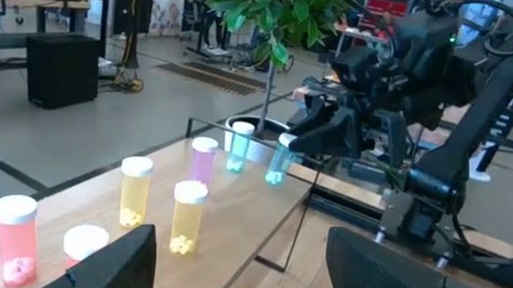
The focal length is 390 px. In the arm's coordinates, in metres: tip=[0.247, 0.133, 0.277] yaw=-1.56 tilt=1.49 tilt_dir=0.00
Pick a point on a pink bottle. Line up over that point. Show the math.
Pink bottle: at (14, 208)
Going straight down, the gripper lands: below the image
Error right in the image ≈ -0.129 m
Error up in the image ≈ 0.124 m
Image right, in the arm's axes = (cos(yaw), sin(yaw)) = (cos(-1.56), sin(-1.56)) = (0.011, -1.000)
Image up, in the arm's axes = (-sin(yaw), cos(yaw)) = (1.000, 0.011)
Move = error right × image right + error up × image up = -0.129 × (0.011, -1.000) + 0.124 × (1.000, 0.011) = (0.123, 0.130) m
Target = tip + move = (0.247, 0.133) + (0.123, 0.130) = (0.370, 0.263) m
Distance to move = √(0.123² + 0.130²) = 0.179 m
Lined up already (within 0.02 m)? 0.179 ≥ 0.02, so no
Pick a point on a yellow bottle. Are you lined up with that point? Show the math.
Yellow bottle: at (136, 164)
Going straight down, the gripper lands: below the image
Error right in the image ≈ -0.068 m
Error up in the image ≈ 0.217 m
Image right, in the arm's axes = (cos(yaw), sin(yaw)) = (cos(-1.56), sin(-1.56)) = (0.011, -1.000)
Image up, in the arm's axes = (-sin(yaw), cos(yaw)) = (1.000, 0.011)
Move = error right × image right + error up × image up = -0.068 × (0.011, -1.000) + 0.217 × (1.000, 0.011) = (0.216, 0.070) m
Target = tip + move = (0.247, 0.133) + (0.216, 0.070) = (0.463, 0.203) m
Distance to move = √(0.216² + 0.070²) = 0.227 m
Lined up (within 0.02 m)? 0.227 ≥ 0.02, so no
